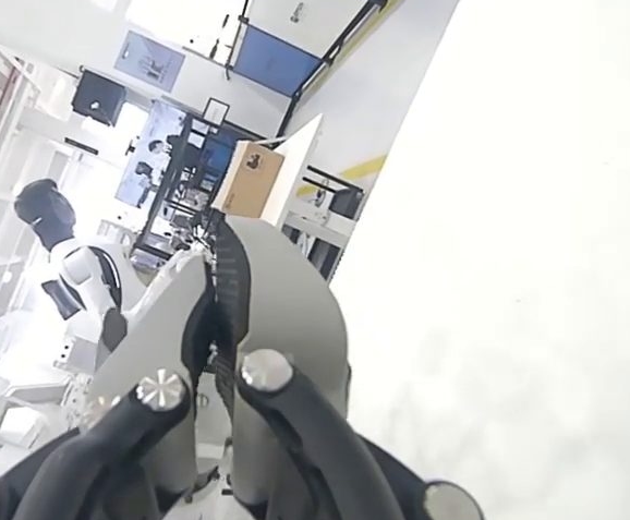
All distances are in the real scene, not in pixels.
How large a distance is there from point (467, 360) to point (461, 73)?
1.166 ft

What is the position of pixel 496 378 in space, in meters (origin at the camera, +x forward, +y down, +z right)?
(0.331, 0.074, 0.109)

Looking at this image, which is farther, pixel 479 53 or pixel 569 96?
pixel 479 53

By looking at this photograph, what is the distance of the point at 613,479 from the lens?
24.2cm

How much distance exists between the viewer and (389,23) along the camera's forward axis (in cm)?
346.4

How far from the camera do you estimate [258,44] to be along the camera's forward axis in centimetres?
464.7

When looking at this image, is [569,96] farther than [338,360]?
Yes

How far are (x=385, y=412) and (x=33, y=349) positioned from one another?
6.112 meters

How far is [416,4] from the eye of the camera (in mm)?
3085

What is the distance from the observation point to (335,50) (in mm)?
4492

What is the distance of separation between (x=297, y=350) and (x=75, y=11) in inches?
178.67

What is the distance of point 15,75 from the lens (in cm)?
471.4

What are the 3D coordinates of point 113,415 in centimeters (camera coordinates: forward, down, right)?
(7.8, 2.6, -3.4)

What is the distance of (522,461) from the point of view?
0.287m

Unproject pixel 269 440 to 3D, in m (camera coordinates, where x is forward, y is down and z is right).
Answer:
(0.084, 0.031, -0.008)

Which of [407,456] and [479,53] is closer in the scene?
[407,456]

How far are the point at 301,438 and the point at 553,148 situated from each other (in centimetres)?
35.7

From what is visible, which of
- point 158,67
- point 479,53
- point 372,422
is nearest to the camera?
point 372,422

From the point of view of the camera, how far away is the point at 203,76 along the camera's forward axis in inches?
175.30

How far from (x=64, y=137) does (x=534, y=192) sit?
561.3cm

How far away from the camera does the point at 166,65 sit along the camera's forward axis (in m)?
4.213

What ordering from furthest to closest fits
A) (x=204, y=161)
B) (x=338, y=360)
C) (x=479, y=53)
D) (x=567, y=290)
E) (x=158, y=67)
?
(x=158, y=67), (x=204, y=161), (x=479, y=53), (x=567, y=290), (x=338, y=360)

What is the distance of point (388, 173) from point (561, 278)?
0.371m
